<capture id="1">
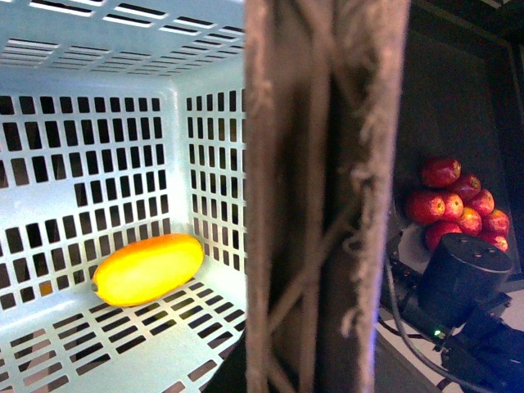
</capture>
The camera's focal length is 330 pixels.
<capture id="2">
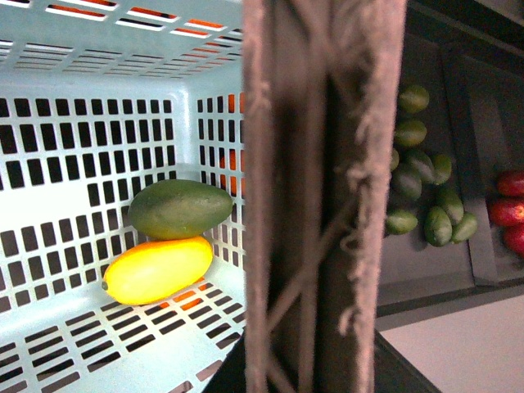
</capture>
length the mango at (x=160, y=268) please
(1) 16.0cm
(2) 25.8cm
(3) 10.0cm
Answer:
(3)
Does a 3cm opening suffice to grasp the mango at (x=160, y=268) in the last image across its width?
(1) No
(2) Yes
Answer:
(1)
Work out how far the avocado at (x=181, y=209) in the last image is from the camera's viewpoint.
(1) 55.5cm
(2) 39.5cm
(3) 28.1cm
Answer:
(3)
